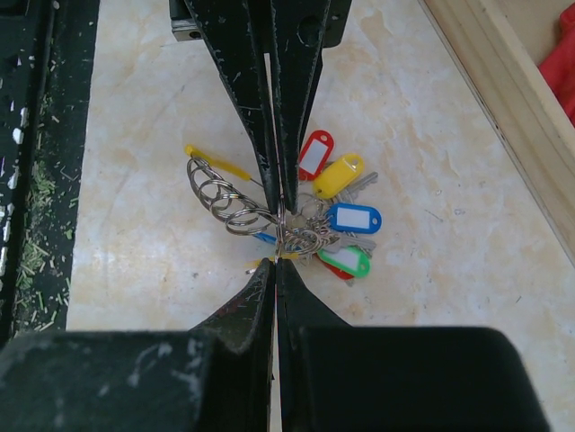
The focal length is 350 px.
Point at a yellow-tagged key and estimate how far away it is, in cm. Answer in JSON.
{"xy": [346, 168], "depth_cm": 27.4}
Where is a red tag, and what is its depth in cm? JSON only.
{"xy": [314, 155], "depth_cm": 28.6}
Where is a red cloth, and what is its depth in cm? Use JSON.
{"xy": [558, 67], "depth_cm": 32.8}
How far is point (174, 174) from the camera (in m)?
0.27
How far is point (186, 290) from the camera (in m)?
0.26
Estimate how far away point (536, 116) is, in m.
0.29
